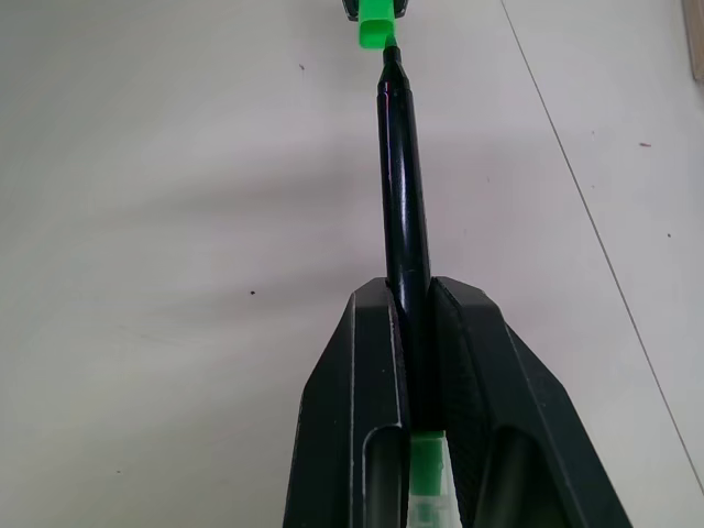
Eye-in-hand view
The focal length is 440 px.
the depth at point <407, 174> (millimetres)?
Roughly 99 millimetres
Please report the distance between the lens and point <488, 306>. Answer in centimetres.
Roughly 7.4 centimetres
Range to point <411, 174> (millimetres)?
Roughly 99 millimetres
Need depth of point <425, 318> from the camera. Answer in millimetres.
Roughly 87 millimetres
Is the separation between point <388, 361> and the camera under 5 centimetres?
No
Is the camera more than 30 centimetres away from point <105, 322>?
No
